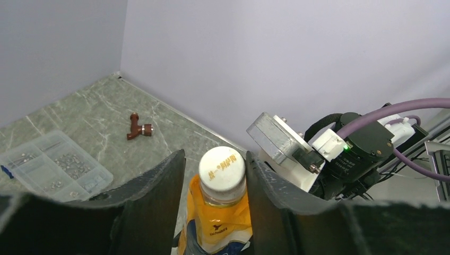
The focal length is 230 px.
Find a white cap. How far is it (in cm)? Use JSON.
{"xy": [222, 164], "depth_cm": 14.4}
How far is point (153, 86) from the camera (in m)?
0.910
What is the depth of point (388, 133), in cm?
23.0
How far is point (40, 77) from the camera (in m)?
0.603
